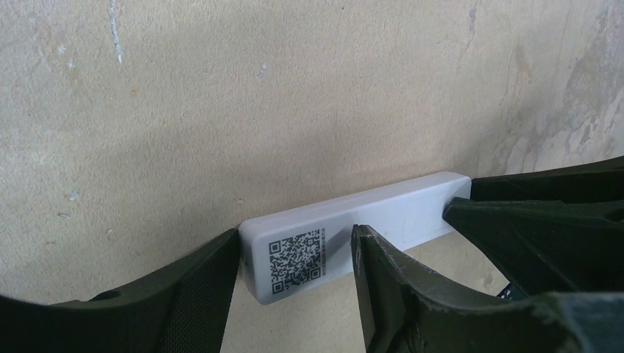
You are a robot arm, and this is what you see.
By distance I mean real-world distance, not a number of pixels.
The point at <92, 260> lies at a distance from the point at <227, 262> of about 6 cm.
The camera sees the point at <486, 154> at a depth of 24 cm.
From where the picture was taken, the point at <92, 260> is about 12 cm away.
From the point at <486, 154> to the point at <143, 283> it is 24 cm.
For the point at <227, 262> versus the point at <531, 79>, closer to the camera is the point at <227, 262>.
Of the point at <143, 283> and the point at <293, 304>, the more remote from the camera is the point at <293, 304>.
